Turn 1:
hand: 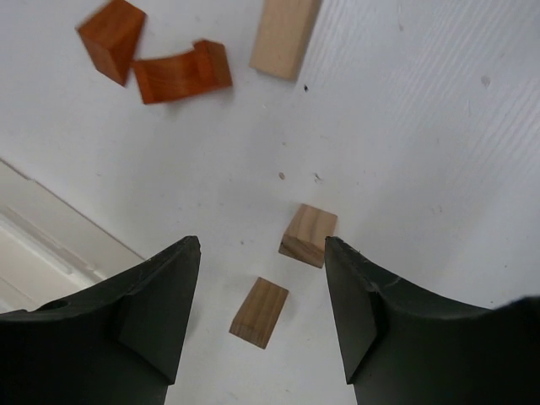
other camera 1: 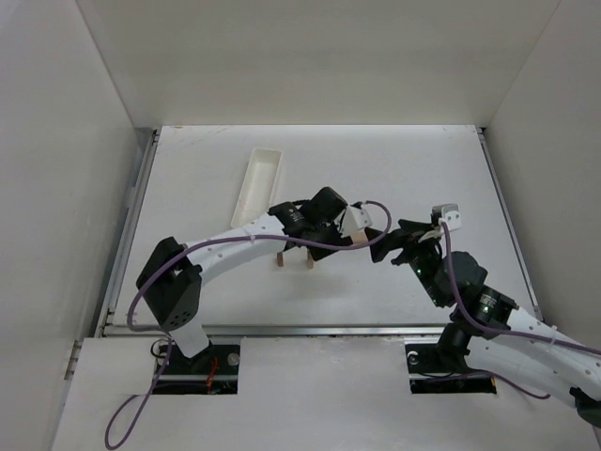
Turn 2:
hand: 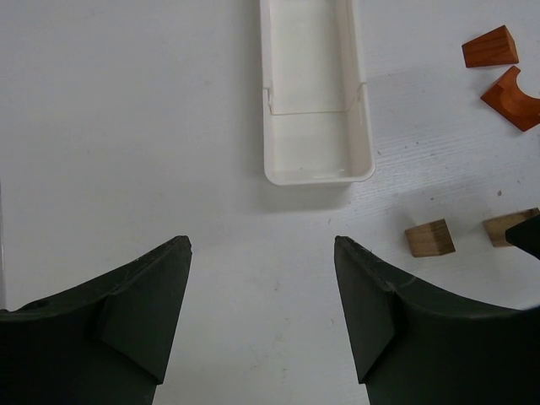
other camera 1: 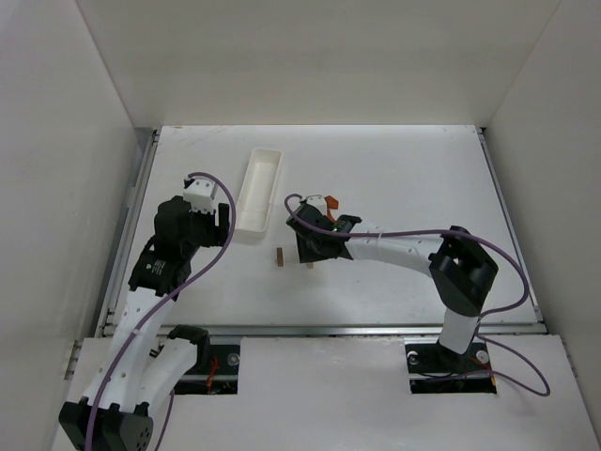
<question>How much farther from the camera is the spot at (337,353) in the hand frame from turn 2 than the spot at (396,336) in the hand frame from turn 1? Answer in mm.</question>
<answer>258 millimetres.</answer>
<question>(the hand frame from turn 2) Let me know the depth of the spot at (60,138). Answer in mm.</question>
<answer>370 millimetres.</answer>
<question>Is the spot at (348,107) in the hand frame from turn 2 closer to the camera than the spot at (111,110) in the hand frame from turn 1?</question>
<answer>No.</answer>
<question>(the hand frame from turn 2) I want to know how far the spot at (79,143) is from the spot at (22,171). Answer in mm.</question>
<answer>70 millimetres.</answer>
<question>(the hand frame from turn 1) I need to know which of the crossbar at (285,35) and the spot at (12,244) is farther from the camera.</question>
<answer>The spot at (12,244).</answer>
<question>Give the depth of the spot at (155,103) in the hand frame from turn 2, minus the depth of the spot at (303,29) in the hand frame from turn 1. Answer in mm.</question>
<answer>171 millimetres.</answer>
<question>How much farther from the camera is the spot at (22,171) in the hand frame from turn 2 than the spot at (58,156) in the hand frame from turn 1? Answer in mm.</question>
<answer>58 millimetres.</answer>
